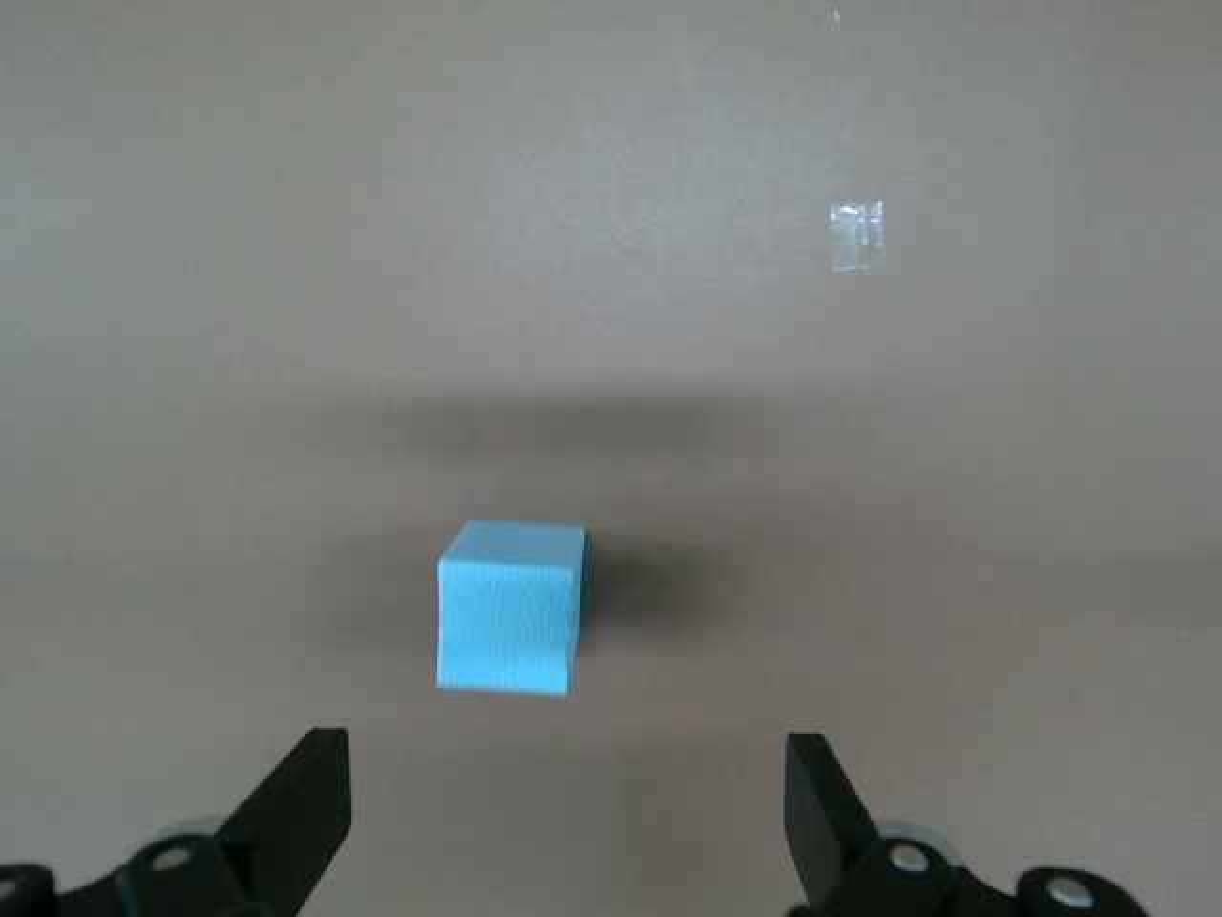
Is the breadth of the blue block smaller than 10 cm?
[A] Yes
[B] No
[A]
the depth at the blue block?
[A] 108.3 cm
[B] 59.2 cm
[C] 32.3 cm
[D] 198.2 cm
[C]
